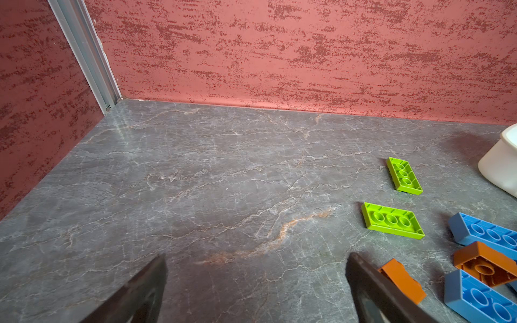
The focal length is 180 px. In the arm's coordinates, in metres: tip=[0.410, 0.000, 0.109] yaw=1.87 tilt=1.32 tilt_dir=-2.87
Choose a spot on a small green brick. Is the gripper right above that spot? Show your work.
Small green brick: pixel (388, 220)
Spot straight below the gripper: (244, 313)
Offset right in the image ≈ 0.177 m
Offset up in the image ≈ 0.086 m
Image right, in the arm's axes = (cos(yaw), sin(yaw)) = (cos(1.87), sin(1.87)) = (-0.295, 0.956)
Image up, in the arm's axes = (-sin(yaw), cos(yaw)) = (-0.956, -0.295)
Move = offset right × image right + offset up × image up = 0.177 × (-0.295, 0.956) + 0.086 × (-0.956, -0.295) = (-0.134, 0.144) m
Goal = tip + move = (0.410, 0.000) + (-0.134, 0.144) = (0.276, 0.144) m
Distance to move = √((-0.134)² + 0.144²) = 0.197 m
Lined up (within 0.02 m)? 0.197 ≥ 0.02, so no
